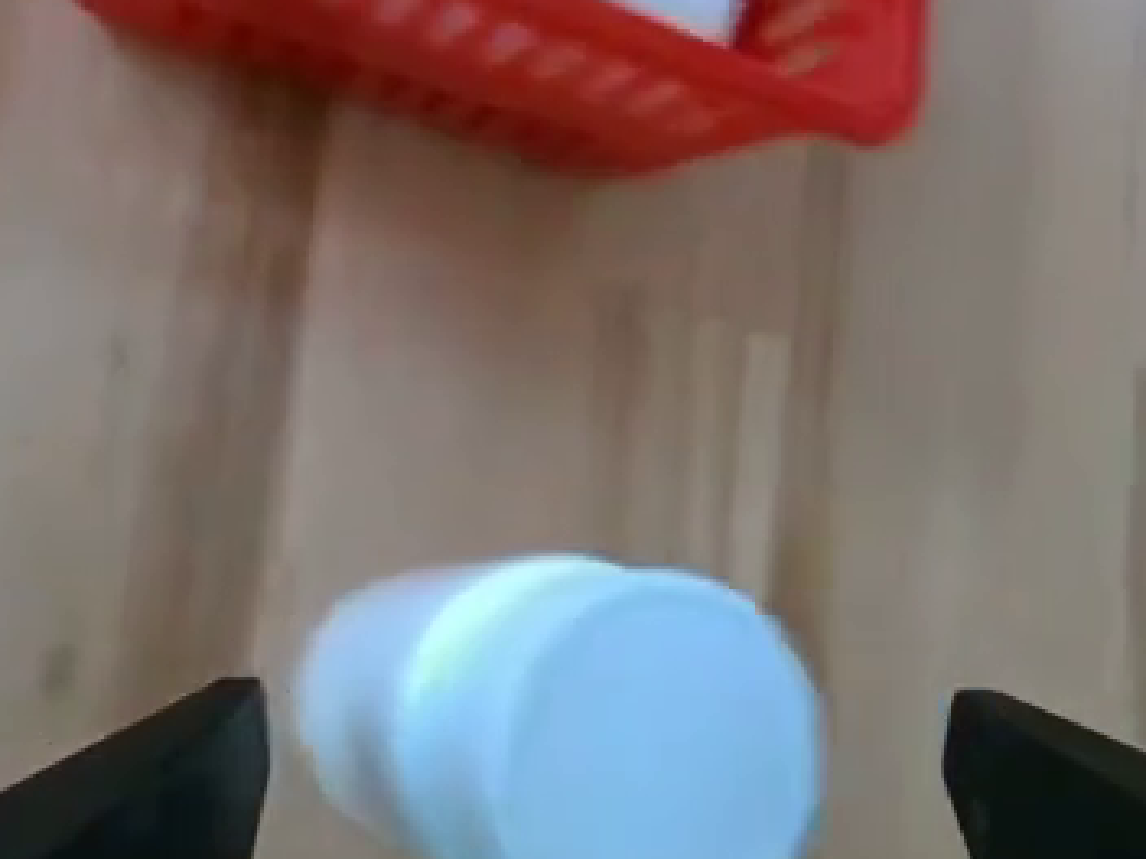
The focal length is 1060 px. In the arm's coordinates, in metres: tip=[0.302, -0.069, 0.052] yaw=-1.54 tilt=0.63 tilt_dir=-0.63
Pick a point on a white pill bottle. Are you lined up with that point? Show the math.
White pill bottle: at (571, 746)
Where the gripper would land if it went straight down: (625, 744)
Offset right in the picture ≈ -0.012 m
Offset up in the picture ≈ 0.000 m
Picture right, in the arm's axes = (cos(yaw), sin(yaw)) = (cos(-1.54), sin(-1.54)) = (0.031, -1.000)
Picture up, in the arm's axes = (-sin(yaw), cos(yaw)) = (1.000, 0.031)
Move = offset right · picture right + offset up · picture up = -0.012 · (0.031, -1.000) + 0.000 · (1.000, 0.031) = (0.000, 0.012) m
Target = tip + move = (0.302, -0.069) + (0.000, 0.012) = (0.302, -0.057) m
Distance to move = √(0.000² + 0.012²) = 0.012 m
Lined up (within 0.02 m)? 0.012 < 0.02, so yes
